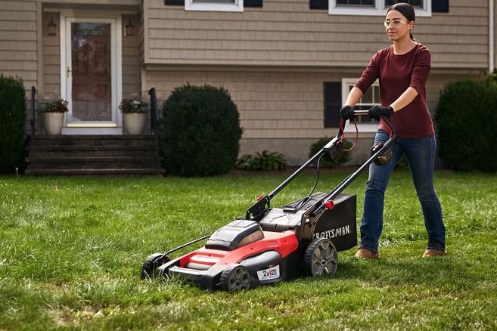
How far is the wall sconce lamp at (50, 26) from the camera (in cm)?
1552.3
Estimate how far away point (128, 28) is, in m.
15.852
